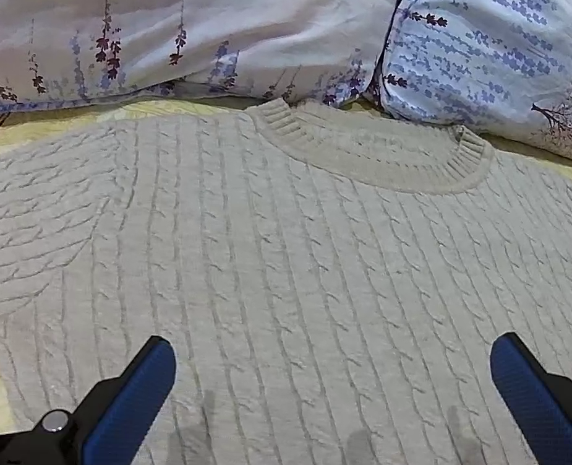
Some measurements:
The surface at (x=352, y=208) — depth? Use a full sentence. The camera is separated from the surface at (x=352, y=208) by 242 millimeters.
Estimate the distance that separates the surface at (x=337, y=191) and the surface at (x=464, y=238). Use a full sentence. The surface at (x=464, y=238) lies at a distance from the surface at (x=337, y=191) of about 94 millimeters.
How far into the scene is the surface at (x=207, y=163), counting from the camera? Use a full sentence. The camera sees the surface at (x=207, y=163) at a depth of 246 millimeters.
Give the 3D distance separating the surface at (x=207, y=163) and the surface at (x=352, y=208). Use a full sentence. The vector from the surface at (x=207, y=163) to the surface at (x=352, y=208) has a length of 99 millimeters.
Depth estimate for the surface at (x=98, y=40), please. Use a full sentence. The distance from the camera to the surface at (x=98, y=40) is 233 millimeters.
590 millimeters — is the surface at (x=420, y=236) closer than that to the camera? yes
